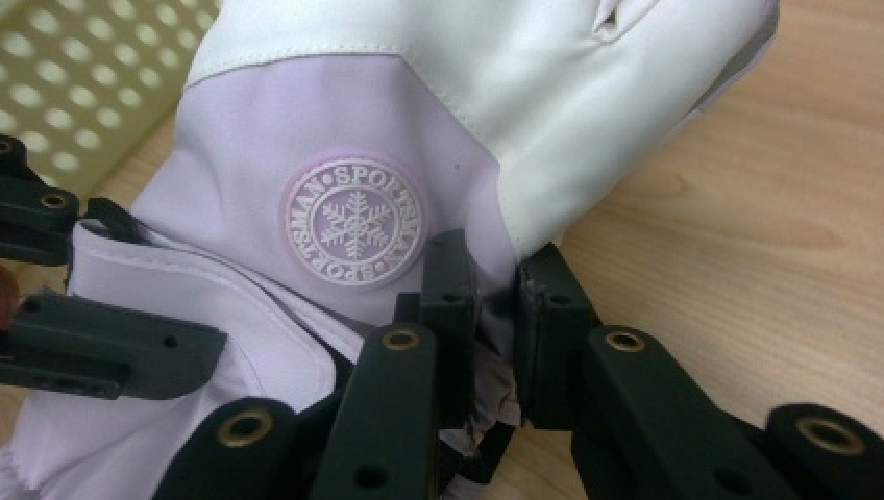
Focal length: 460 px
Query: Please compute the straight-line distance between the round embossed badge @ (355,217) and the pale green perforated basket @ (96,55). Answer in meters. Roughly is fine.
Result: 0.22 meters or so.
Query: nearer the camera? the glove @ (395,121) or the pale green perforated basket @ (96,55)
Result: That would be the glove.
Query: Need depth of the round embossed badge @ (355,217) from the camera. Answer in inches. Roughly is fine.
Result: Somewhere near 3 inches.
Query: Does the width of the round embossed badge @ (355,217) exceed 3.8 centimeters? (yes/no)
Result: no
